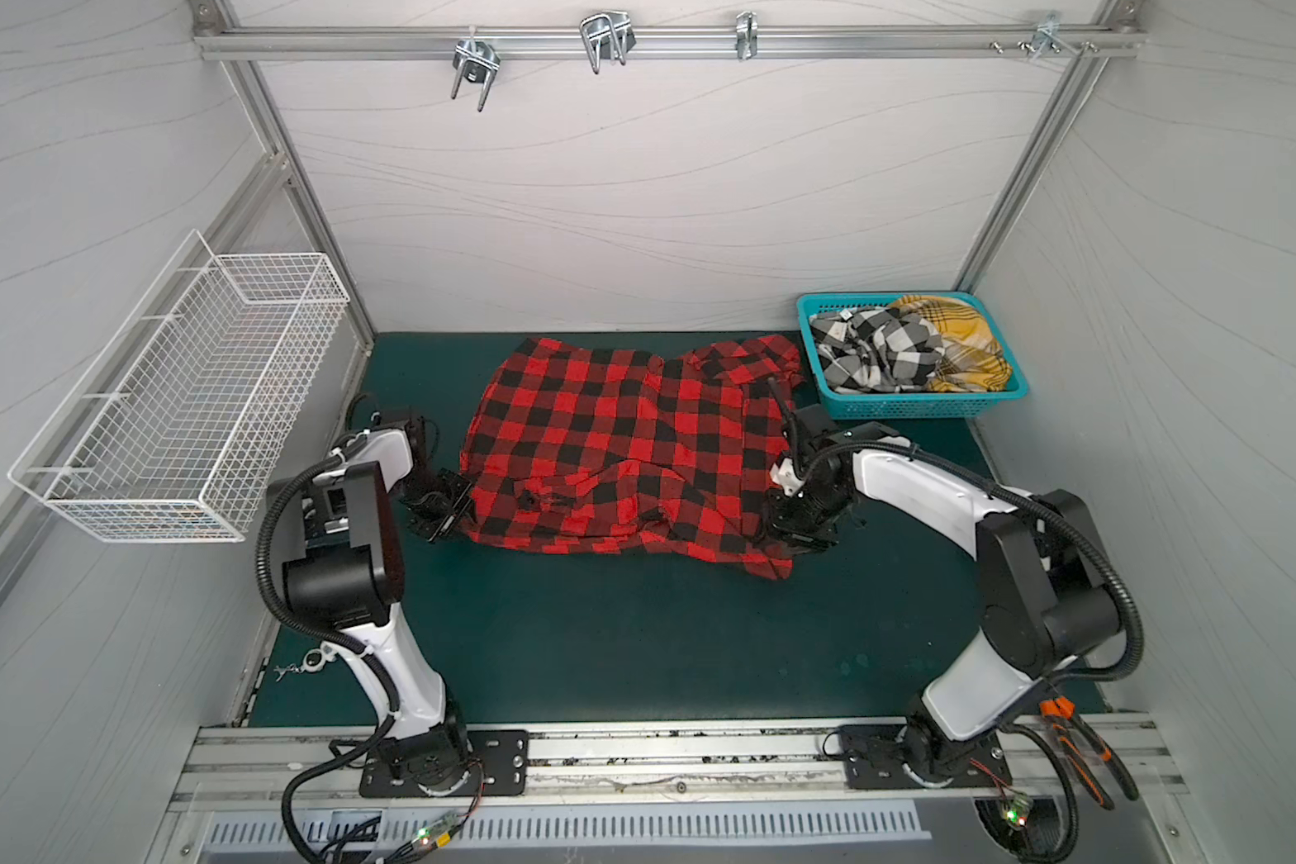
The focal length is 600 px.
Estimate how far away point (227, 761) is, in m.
0.763
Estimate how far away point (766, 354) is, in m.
1.184
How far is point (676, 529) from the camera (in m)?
0.927
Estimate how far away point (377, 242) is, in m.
1.099
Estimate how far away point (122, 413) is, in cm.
63.3
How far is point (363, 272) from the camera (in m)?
1.160
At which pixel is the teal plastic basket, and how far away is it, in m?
(810, 306), 1.179 m
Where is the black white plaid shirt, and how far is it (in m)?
(859, 349), 1.126 m
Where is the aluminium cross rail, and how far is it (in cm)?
(207, 41), 78.7 cm
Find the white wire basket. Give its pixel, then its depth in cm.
(180, 421), 70.1 cm
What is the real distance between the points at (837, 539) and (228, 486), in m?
0.720
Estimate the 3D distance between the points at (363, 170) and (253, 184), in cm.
16.6
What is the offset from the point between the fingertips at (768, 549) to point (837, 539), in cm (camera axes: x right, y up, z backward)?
7.7, 3.4, 7.5
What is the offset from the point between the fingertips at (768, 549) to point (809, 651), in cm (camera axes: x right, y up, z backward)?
4.5, -12.9, 5.1
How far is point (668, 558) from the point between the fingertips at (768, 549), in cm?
15.1
